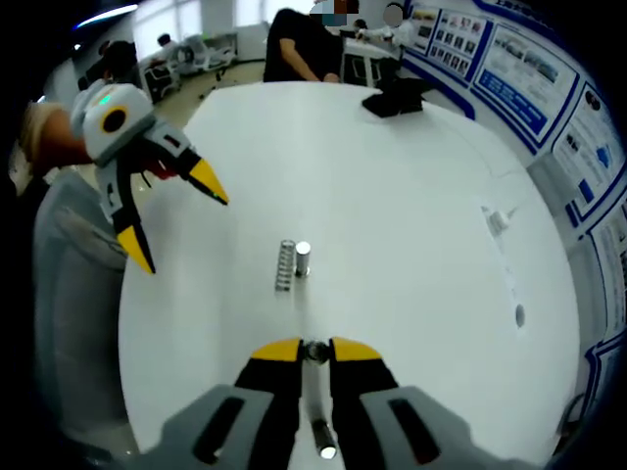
Comparing the spot at [352, 223] and the spot at [232, 301], the smaller distance from the camera belongs to the spot at [232, 301].
The camera is separated from the spot at [441, 342] by 184 mm.
Comparing the spot at [201, 244] and the spot at [461, 162], the smaller distance from the camera belongs to the spot at [201, 244].
The extra depth of the spot at [185, 188] over the spot at [452, 389] is 93 mm.
